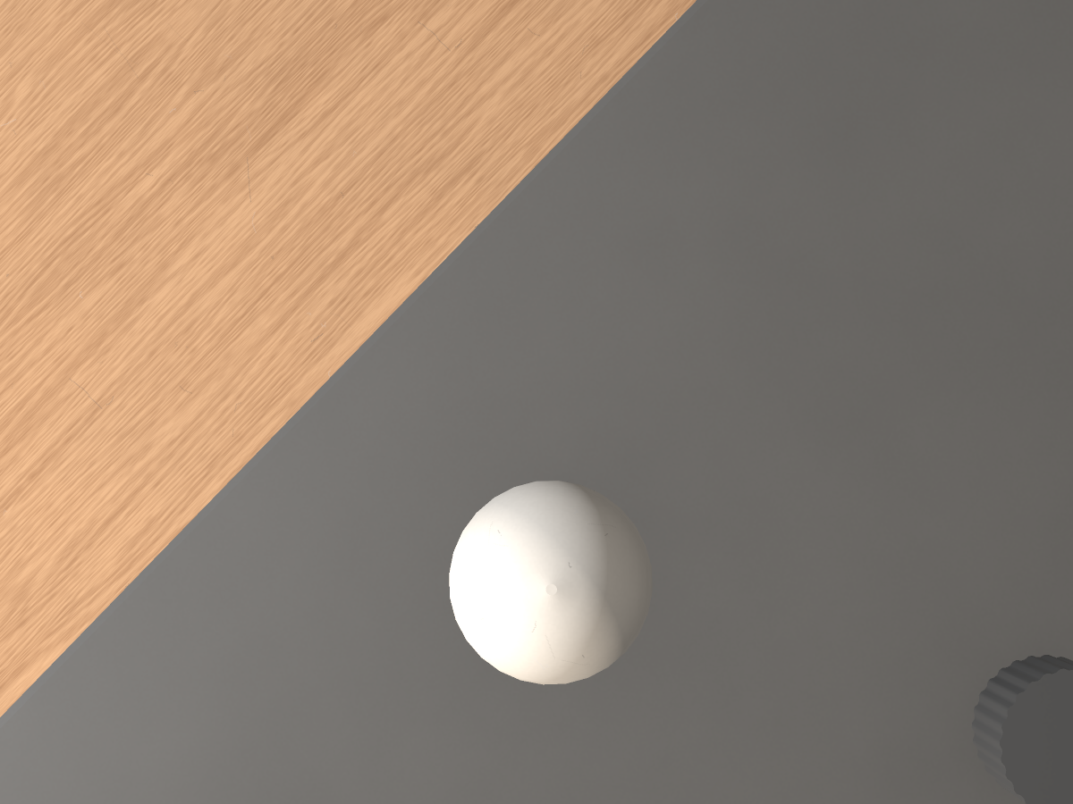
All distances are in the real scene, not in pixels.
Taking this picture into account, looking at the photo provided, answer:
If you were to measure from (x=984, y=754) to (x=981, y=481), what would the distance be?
60 millimetres

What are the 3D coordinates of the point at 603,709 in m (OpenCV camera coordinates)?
(0.015, 0.069, 0.388)

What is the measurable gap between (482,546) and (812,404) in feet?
0.283

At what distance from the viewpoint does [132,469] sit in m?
1.175

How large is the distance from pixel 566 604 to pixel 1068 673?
10.8 centimetres

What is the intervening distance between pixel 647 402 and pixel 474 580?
2.51 inches

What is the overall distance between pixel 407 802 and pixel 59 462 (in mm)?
842

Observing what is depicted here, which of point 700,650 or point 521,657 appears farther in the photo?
point 700,650

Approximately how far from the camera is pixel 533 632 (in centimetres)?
34.8

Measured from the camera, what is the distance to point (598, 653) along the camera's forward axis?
35.4 cm

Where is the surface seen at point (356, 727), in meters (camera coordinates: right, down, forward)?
(-0.040, 0.073, 0.388)

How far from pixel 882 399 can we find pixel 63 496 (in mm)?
881

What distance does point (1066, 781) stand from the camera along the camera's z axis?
1.194ft

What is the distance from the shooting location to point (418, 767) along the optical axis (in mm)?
388

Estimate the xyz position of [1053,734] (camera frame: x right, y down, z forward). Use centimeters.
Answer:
(10.8, 7.0, 36.4)

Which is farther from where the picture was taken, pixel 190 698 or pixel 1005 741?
pixel 190 698

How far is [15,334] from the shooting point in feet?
3.863

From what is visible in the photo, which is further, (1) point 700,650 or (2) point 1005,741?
(1) point 700,650

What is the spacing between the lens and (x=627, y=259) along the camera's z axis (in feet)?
1.282

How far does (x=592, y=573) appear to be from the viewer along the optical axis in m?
0.348

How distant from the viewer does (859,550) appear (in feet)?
1.276
